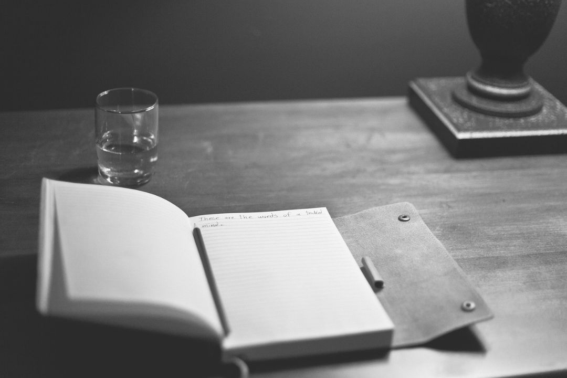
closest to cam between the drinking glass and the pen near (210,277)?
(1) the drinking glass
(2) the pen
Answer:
2
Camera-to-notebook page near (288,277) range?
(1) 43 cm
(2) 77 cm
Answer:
2
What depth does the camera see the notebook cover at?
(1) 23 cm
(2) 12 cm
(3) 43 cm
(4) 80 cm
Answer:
4
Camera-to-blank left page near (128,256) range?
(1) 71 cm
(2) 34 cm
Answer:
1
